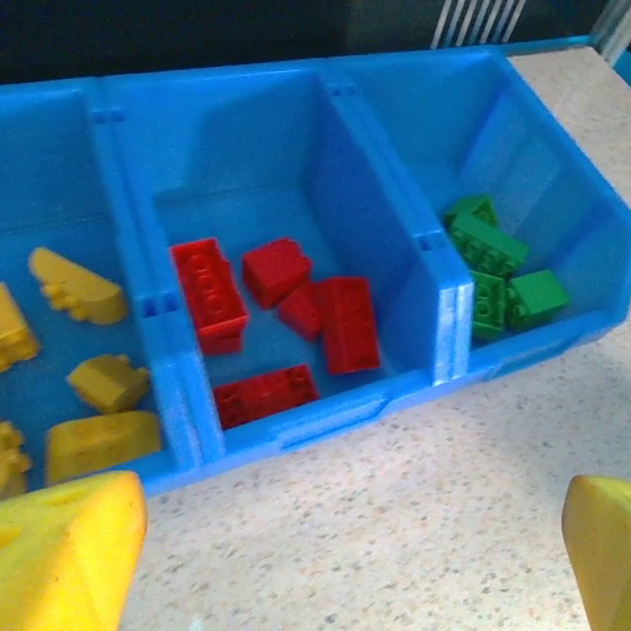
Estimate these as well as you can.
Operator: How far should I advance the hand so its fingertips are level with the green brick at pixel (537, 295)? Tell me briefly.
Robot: Estimated 11.3 in.
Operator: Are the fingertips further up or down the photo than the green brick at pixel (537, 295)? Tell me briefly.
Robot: In the photo, the fingertips appear further down.
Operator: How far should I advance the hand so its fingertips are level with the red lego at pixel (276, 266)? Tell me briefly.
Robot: Estimated 10.5 in.
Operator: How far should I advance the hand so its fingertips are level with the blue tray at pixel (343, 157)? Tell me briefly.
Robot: Estimated 11.5 in.
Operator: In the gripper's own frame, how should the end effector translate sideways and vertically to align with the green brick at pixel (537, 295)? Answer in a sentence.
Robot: You'd move 5.5 in right and 3.6 in down.
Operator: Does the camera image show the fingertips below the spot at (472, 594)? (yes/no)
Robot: No.
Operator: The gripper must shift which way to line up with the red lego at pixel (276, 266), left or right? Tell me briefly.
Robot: Left, no doubt.
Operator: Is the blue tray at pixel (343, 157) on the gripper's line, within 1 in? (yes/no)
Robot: Yes
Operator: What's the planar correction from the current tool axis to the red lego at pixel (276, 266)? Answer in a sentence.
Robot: Move 2.1 in left and 2.3 in down.
